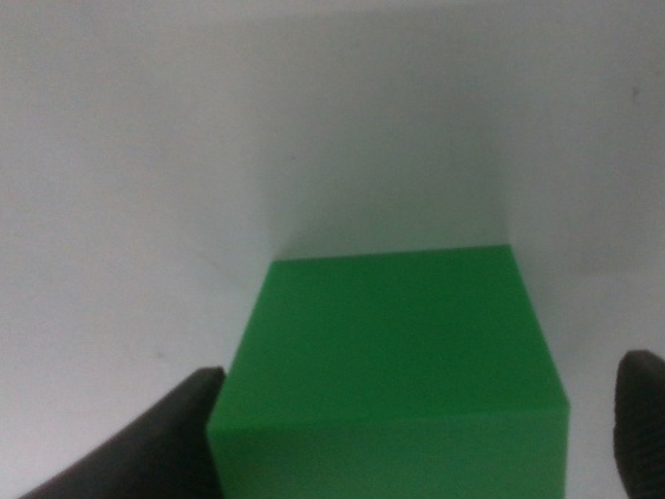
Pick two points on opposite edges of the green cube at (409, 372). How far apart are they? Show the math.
Actual size ≈ 4.9 cm
Opposite edges: (230, 372), (554, 372)
Apparent size = 554 - 230 = 324 px
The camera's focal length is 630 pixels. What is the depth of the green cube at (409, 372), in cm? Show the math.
Distance = focal length · actual size / apparent size = 630 · 4.9 / 324 = 9.5 cm
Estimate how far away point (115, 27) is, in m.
0.108
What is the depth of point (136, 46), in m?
0.110
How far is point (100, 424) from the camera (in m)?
0.142
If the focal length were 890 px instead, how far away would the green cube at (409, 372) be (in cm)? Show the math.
Distance = focal length · actual size / apparent size = 890 · 4.9 / 324 = 13.5 cm
